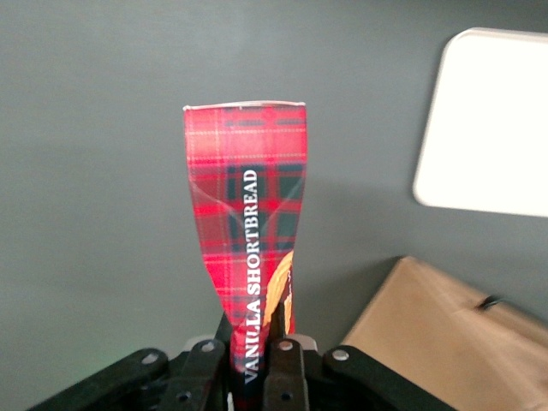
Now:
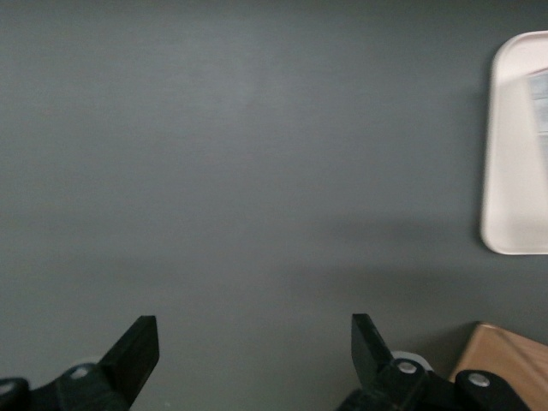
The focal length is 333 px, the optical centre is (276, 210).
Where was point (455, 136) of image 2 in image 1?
[407, 106]
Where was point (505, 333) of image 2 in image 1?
[417, 264]
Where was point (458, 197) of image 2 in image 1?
[401, 156]
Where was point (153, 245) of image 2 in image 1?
[140, 166]
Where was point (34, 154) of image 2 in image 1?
[25, 64]
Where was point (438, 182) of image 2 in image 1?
[388, 142]
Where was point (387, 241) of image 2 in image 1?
[341, 185]
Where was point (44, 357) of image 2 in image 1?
[24, 259]
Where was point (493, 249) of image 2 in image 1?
[420, 200]
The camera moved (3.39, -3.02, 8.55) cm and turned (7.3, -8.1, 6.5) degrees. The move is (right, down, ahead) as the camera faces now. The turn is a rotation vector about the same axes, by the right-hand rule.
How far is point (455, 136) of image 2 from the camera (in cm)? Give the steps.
Same point in image 1: (407, 106)
Lens distortion: small
Without the rotation = (407, 106) rotated by (-7.3, 8.1, -6.5) degrees = (448, 129)
Shift in x = 448 − 455 = -7 px, too small to triangulate
Depth by eye ≈ 41.6 cm
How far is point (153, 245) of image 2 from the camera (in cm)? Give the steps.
Same point in image 1: (140, 166)
Lens distortion: small
Without the rotation = (140, 166) rotated by (-7.3, 8.1, -6.5) degrees = (191, 222)
Shift in x = 191 − 153 = 38 px
Pixels from centre = 191 − 276 = -85 px
Depth = (focal length × move right − pixels from centre × move ahead) ÷ shift = (333 × 3.39 − (-85) × 8.55) ÷ 38 = (1128.87 − (-726.75)) ÷ 38 = 1855.62 ÷ 38 = 48.8 cm
